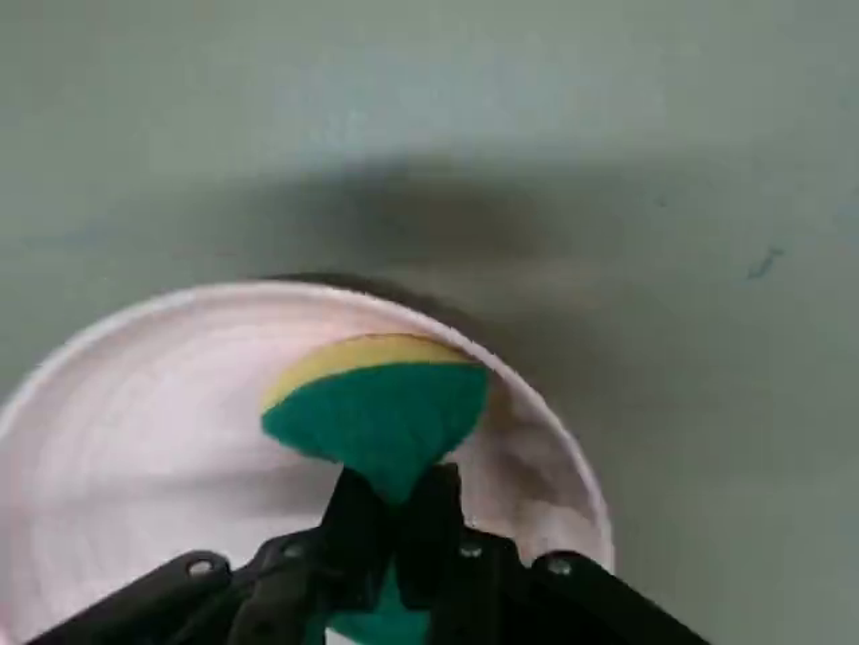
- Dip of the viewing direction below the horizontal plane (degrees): 74°
